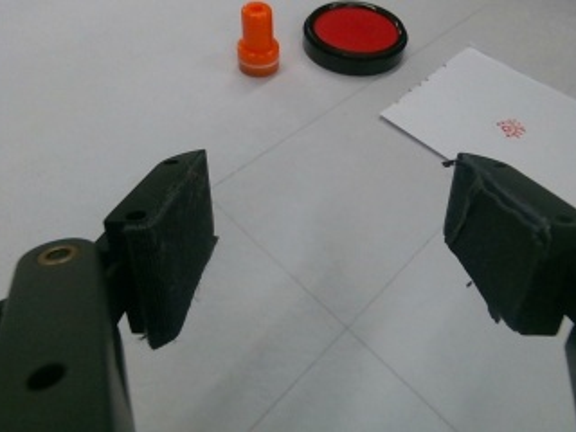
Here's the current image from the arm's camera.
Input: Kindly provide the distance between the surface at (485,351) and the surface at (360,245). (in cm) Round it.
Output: 6 cm
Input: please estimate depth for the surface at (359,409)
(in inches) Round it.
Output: 5 in
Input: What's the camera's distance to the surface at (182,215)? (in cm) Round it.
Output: 9 cm
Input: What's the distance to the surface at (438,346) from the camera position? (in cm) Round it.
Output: 15 cm
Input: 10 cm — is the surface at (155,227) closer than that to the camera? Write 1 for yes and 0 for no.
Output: 1
